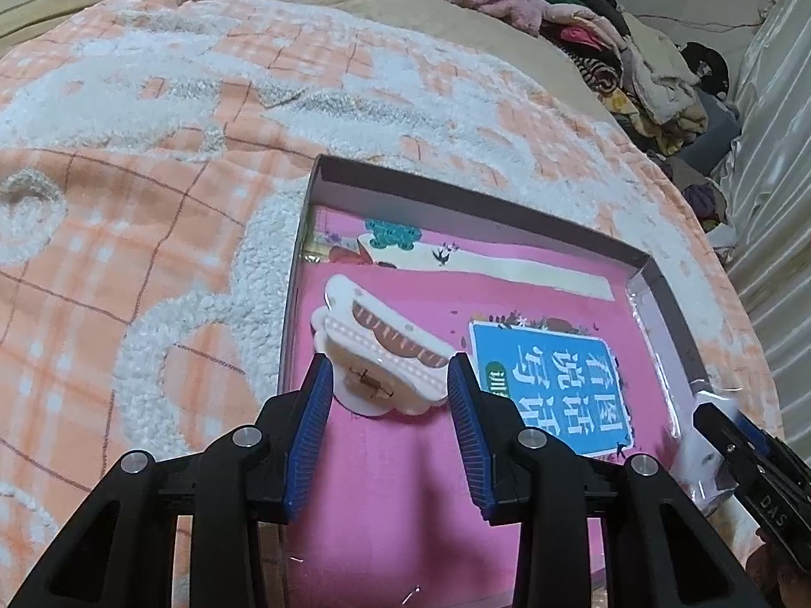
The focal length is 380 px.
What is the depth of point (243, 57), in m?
0.32
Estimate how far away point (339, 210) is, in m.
0.23
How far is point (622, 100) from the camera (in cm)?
126.6
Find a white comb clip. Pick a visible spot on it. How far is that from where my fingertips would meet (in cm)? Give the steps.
Where the fingertips would meet: pixel (387, 373), depth ≈ 13.1 cm
White comb clip: pixel (390, 364), depth ≈ 15.0 cm
Forward = object depth − fingertip depth = 15.0 − 13.1 = 1.9 cm
Right of the fingertips ≈ 0.1 cm
Down from the fingertips ≈ 0.2 cm
Total distance = √(forward² + right² + down²) = √(1.9² + 0.1² + 0.2²) = 1.9 cm
